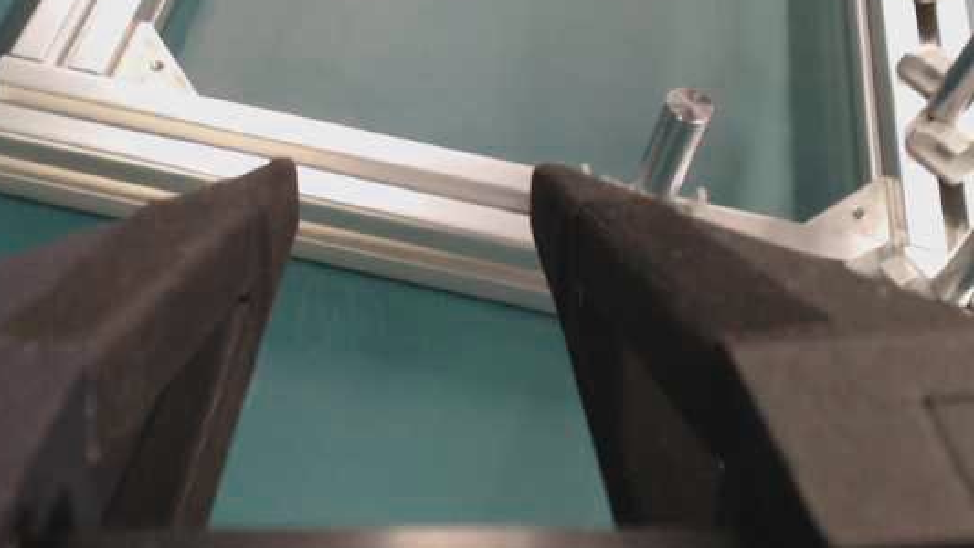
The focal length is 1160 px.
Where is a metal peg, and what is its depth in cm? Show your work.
Pixel: (688, 110)
Endpoints: (654, 134), (694, 150)
Size in the image = √((694 − 654)² + (150 − 134)²) = 43 px
Real size ≈ 1.1 cm
Depth = focal length × real size / size in the image = 1160 × 1.1 / 43 = 29.7 cm
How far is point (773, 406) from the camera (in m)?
0.073
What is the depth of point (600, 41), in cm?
42.4
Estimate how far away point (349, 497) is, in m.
0.305
